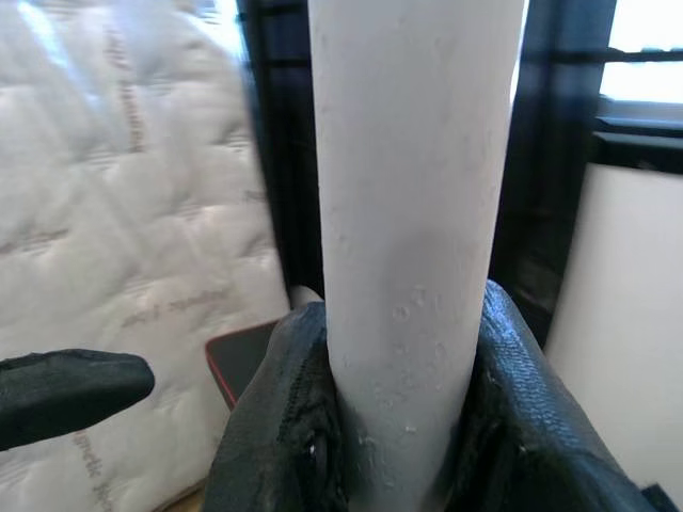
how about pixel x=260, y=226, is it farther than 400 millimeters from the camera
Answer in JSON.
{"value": true}
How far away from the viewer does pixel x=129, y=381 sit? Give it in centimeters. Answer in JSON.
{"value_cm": 16.6}
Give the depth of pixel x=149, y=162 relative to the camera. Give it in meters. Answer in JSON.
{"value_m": 0.678}
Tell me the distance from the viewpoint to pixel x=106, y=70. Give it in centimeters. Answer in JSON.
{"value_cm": 60.8}
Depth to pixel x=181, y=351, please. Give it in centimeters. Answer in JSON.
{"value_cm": 80.2}
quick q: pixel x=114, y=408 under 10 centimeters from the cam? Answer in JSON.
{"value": false}
